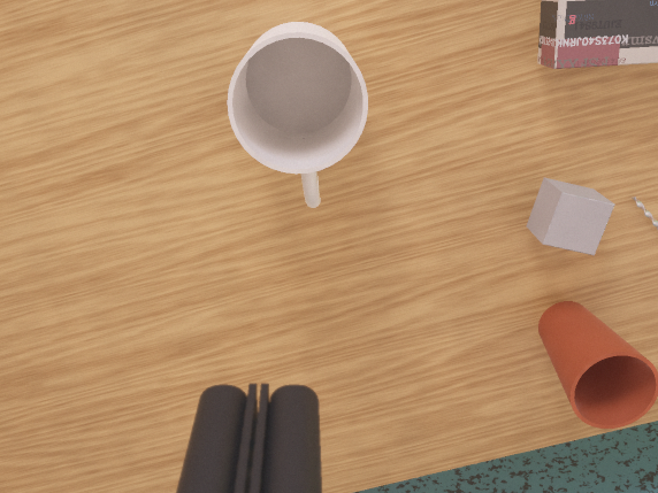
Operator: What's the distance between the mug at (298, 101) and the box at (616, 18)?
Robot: My estimate is 229 millimetres.
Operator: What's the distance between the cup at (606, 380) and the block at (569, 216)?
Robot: My estimate is 141 millimetres.
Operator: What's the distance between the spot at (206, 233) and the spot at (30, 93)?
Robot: My estimate is 168 millimetres.
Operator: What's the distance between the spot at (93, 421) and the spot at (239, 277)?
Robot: My estimate is 196 millimetres.
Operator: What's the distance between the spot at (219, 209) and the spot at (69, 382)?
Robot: My estimate is 211 millimetres.
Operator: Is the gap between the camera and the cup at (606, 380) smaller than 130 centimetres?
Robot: yes
